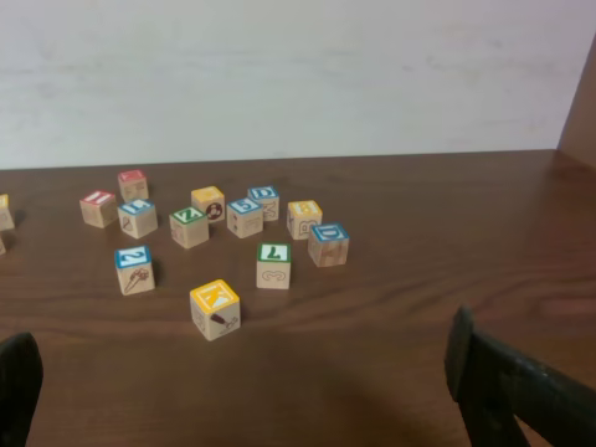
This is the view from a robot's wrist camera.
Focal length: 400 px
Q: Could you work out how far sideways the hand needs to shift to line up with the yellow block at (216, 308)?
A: left: 18 mm
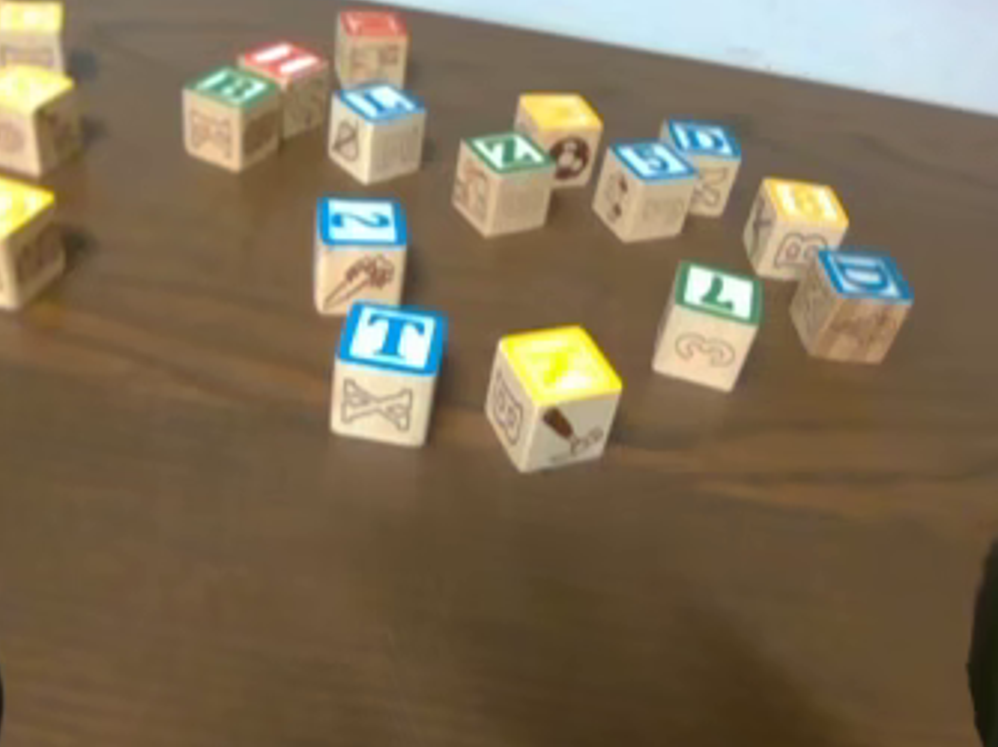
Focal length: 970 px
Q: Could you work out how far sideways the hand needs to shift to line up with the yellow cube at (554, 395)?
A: right: 22 mm
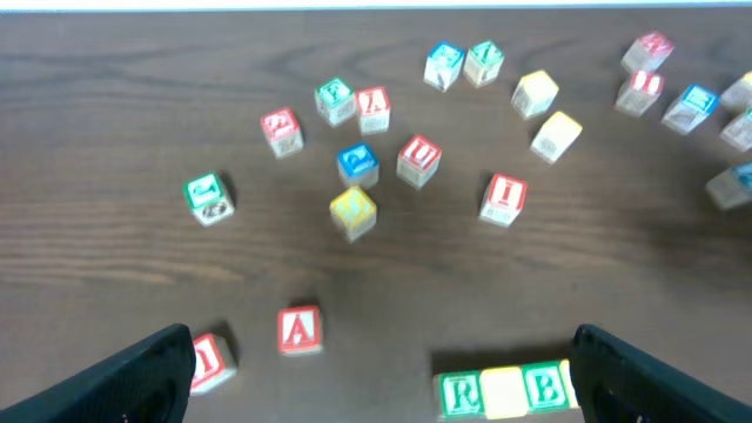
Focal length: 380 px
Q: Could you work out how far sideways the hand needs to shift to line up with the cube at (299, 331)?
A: left: 59 mm
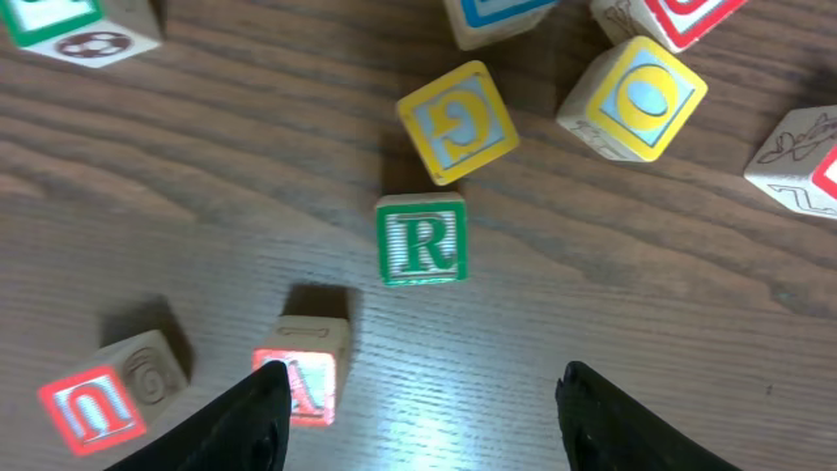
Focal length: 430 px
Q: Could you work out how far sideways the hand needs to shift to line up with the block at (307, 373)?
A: left: 40 mm
